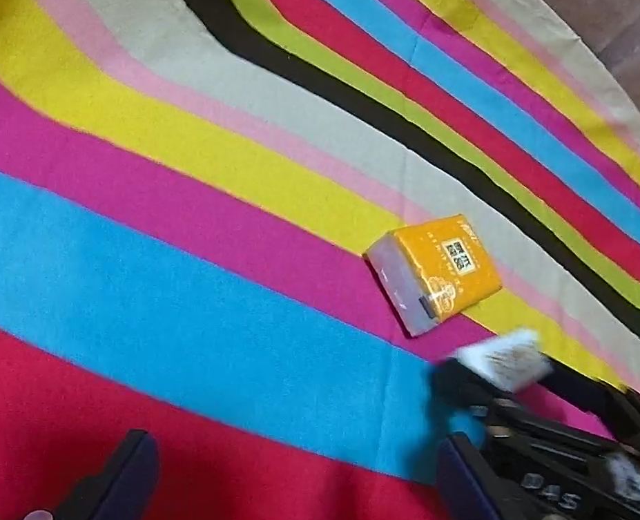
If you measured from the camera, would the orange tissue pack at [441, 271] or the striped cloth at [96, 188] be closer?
the striped cloth
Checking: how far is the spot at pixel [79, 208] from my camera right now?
I'd estimate 0.16 m.
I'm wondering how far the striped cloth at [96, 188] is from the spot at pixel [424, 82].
About 0.34 m, straight-line.
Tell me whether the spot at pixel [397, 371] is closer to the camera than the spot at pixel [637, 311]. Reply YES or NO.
YES.
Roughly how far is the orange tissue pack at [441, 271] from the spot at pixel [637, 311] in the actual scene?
I get 0.42 m.
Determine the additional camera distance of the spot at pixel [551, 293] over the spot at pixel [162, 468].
About 0.20 m further away.
